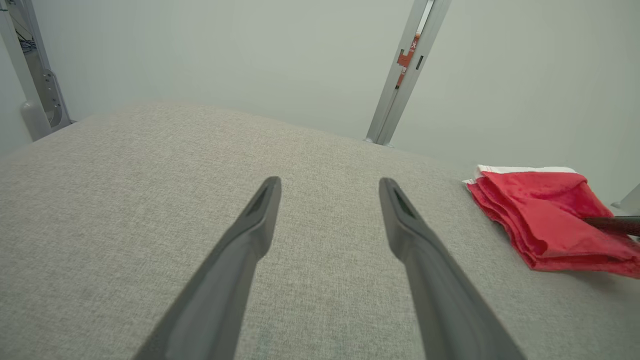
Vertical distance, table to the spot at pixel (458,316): 5 inches
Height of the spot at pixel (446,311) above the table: 5 inches
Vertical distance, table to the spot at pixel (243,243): 5 inches
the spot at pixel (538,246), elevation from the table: 1 inch
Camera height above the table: 7 inches
